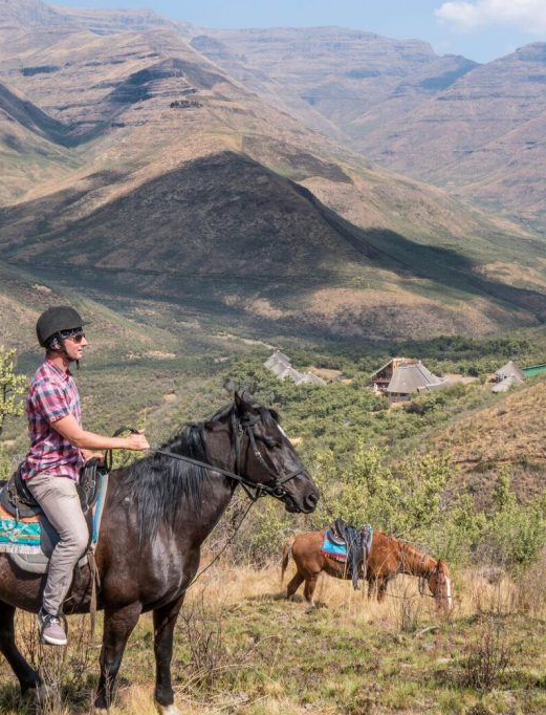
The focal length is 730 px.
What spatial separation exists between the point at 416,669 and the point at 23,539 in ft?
15.7

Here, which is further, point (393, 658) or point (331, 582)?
point (331, 582)

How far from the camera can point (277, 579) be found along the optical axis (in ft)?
47.9

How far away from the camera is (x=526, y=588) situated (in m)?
12.0

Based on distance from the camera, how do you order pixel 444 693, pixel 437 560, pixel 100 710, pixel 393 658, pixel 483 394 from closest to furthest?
1. pixel 100 710
2. pixel 444 693
3. pixel 393 658
4. pixel 437 560
5. pixel 483 394

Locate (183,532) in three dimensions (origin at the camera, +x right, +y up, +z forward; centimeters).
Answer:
(-80, -155, 660)

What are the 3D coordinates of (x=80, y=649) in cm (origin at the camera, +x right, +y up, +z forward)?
(-205, -310, 791)

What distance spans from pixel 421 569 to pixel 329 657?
4055mm

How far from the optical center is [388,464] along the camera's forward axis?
46.6 m

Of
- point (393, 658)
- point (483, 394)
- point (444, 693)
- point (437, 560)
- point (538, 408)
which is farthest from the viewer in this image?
point (483, 394)

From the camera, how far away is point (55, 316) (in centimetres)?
624

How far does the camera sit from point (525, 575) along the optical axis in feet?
42.0

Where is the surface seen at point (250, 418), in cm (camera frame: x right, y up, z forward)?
(-21, -57, 682)

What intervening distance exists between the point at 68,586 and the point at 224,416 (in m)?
1.98

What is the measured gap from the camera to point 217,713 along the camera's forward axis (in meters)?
6.78

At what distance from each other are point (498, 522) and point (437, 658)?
19803 mm

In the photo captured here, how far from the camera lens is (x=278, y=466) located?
6790 millimetres

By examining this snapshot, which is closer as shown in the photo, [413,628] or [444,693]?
[444,693]

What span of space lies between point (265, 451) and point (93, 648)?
3609 mm

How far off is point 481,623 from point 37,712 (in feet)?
21.2

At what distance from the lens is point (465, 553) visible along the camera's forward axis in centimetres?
1818

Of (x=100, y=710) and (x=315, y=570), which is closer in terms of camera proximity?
(x=100, y=710)

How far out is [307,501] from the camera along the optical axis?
6.82 metres
